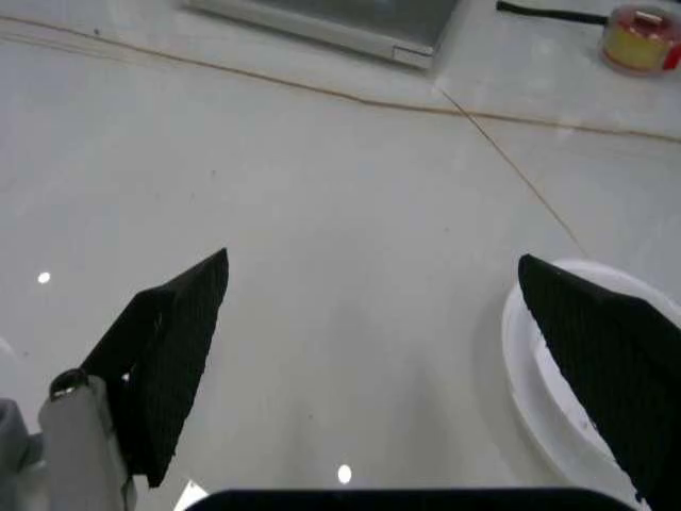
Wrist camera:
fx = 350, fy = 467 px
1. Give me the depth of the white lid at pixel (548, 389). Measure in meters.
0.161 m
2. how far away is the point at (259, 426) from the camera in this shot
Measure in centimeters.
15.5 cm
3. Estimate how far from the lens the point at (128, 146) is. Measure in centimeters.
27.1 cm
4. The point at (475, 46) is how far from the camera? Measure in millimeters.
358 mm
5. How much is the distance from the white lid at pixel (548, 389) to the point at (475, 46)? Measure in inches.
11.6 in
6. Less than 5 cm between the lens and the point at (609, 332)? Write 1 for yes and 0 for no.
0
